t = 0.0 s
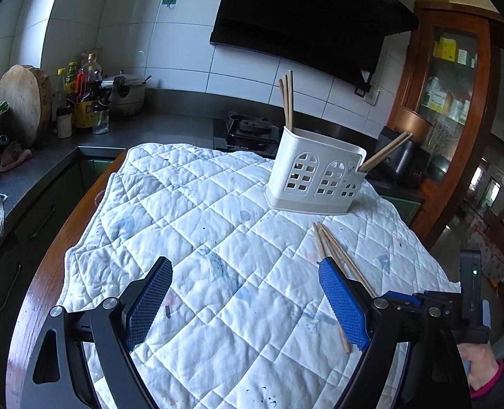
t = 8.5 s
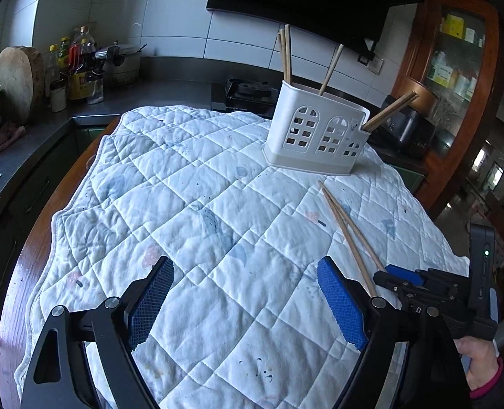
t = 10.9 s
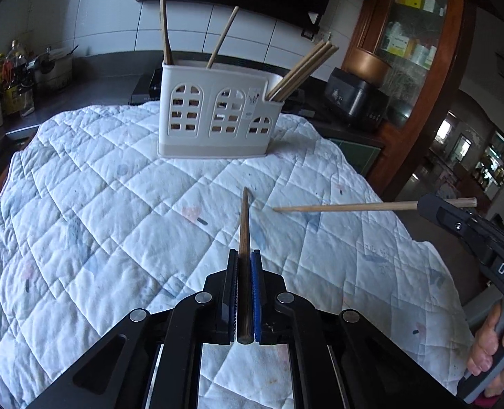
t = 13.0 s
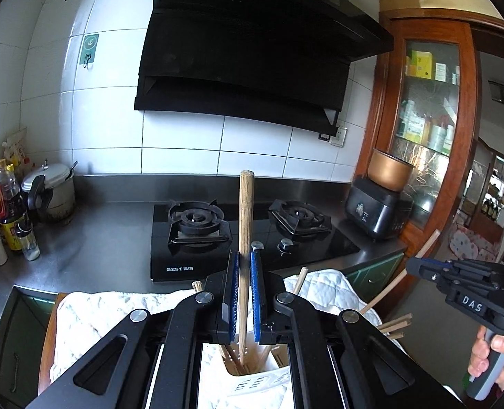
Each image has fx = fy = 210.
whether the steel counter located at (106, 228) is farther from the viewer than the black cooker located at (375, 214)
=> No.
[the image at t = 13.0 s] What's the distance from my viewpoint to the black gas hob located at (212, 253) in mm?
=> Approximately 611 millimetres.
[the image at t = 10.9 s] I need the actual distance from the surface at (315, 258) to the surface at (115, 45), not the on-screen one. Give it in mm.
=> Approximately 1101 millimetres.
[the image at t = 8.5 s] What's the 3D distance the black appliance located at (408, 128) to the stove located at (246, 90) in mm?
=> Approximately 767 millimetres.
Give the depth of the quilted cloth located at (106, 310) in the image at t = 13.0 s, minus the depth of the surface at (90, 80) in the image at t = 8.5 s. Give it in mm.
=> -128 millimetres.
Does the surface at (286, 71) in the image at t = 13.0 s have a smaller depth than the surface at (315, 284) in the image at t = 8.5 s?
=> No.
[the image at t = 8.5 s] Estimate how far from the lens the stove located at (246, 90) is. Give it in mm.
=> Approximately 711 millimetres.
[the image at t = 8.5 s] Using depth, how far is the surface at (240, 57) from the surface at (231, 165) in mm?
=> Approximately 830 millimetres.
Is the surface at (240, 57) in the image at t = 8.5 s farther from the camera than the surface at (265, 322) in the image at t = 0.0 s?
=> Yes.
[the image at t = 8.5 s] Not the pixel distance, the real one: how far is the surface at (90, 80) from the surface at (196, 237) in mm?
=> Approximately 678 millimetres.
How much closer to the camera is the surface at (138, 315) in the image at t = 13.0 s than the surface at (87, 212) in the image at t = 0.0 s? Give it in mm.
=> 203 millimetres.
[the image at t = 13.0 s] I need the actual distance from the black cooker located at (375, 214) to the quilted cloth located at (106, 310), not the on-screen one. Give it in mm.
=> Approximately 987 millimetres.
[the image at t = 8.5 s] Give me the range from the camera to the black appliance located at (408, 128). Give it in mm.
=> Approximately 754 millimetres.
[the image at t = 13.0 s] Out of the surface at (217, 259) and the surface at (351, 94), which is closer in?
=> The surface at (217, 259).
